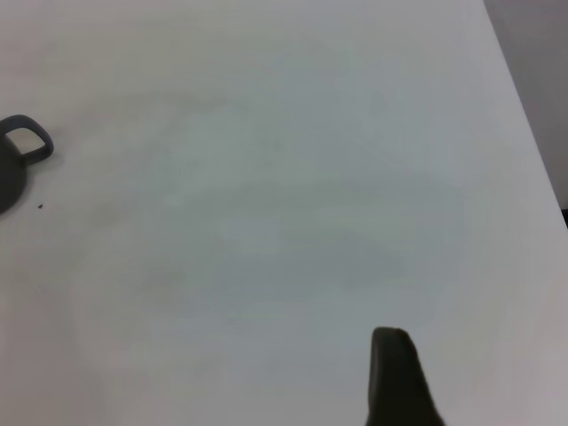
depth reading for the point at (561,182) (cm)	81
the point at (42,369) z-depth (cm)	47
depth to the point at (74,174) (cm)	57
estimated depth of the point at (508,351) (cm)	48
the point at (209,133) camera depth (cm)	60
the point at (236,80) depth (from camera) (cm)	64
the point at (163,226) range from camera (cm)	54
